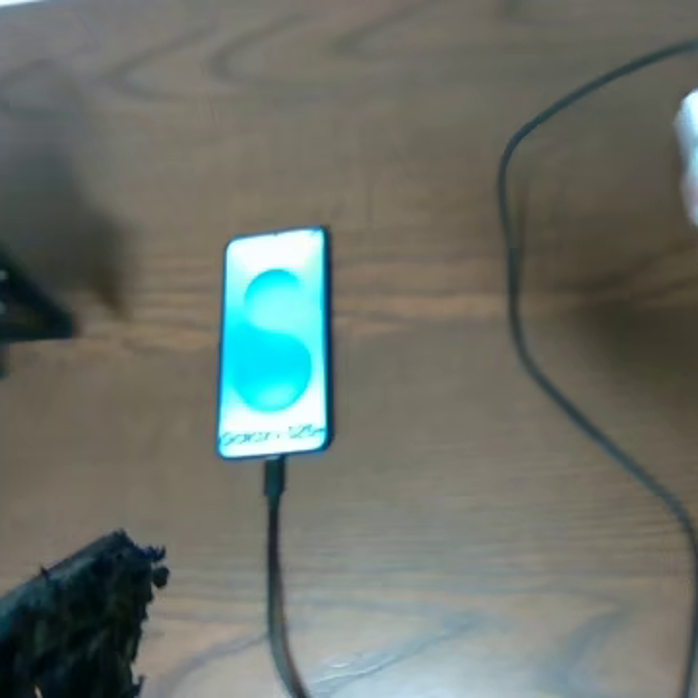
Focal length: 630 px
The phone less wide than 2 inches? Answer in JSON.
=> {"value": false}
